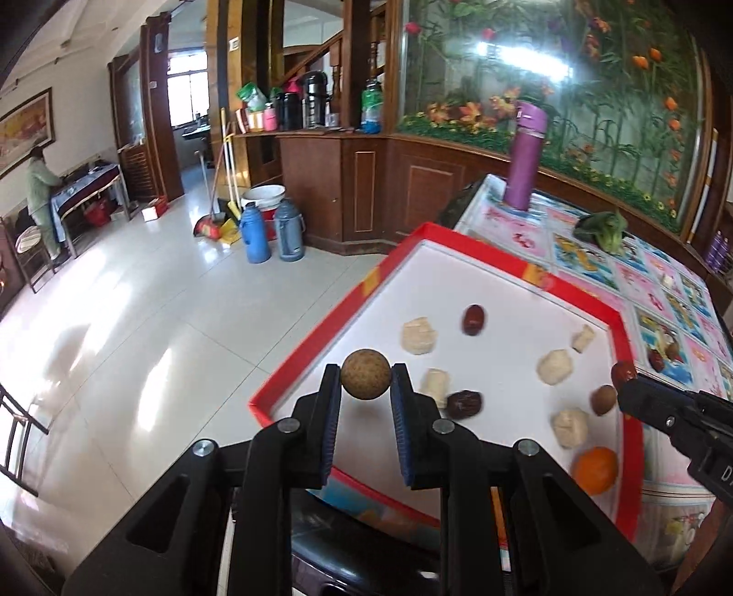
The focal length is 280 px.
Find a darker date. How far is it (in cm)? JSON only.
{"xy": [464, 405], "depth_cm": 15.5}
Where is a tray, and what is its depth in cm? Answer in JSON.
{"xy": [333, 328], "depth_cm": 19.7}
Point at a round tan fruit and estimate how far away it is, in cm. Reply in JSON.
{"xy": [365, 381], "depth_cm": 11.1}
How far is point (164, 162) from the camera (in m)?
2.363
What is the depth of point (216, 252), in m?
1.740
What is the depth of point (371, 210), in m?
1.559
